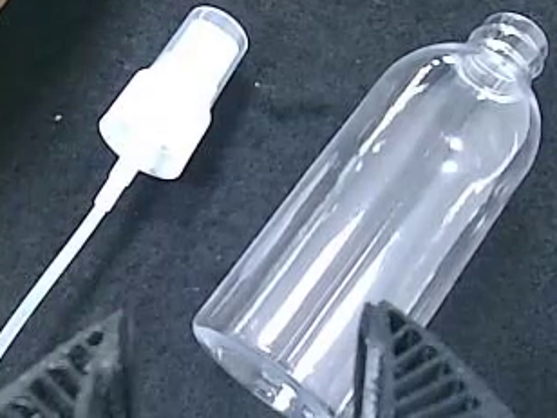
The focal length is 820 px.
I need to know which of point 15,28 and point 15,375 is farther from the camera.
point 15,28
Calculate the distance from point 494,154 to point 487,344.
4.6 centimetres
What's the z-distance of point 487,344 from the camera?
20.3 centimetres
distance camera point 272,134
21.4 centimetres
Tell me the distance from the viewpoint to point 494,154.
19.5 centimetres
